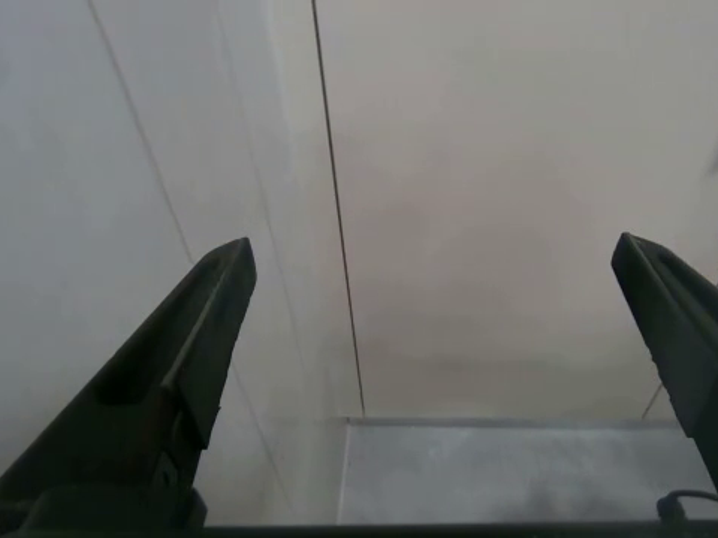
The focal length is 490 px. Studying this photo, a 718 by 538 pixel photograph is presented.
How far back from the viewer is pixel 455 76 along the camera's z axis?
39.7cm

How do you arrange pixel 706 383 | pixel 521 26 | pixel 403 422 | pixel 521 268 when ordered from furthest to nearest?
pixel 403 422, pixel 521 268, pixel 521 26, pixel 706 383

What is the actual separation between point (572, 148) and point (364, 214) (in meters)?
0.21

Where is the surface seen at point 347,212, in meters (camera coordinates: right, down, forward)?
(-0.010, -0.056, 0.498)

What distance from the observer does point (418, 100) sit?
0.41 metres

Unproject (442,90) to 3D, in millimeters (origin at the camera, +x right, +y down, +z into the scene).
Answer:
(70, -149, 406)

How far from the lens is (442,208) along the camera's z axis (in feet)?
1.59

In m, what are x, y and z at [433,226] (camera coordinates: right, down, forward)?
(0.077, -0.043, 0.499)

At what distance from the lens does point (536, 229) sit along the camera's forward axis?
488 millimetres

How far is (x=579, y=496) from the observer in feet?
2.16

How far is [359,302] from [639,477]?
0.49m

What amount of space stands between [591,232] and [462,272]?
140 millimetres

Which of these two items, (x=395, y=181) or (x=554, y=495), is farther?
(x=554, y=495)

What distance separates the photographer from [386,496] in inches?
26.66

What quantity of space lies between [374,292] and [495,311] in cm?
14.6

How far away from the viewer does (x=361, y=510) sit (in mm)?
669

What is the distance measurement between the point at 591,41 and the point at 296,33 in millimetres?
230

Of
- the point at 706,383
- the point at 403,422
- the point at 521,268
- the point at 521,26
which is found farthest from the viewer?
the point at 403,422

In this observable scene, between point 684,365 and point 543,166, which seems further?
point 543,166

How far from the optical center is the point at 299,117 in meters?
0.44

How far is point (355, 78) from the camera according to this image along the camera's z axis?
1.339ft

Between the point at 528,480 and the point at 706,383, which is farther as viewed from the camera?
the point at 528,480
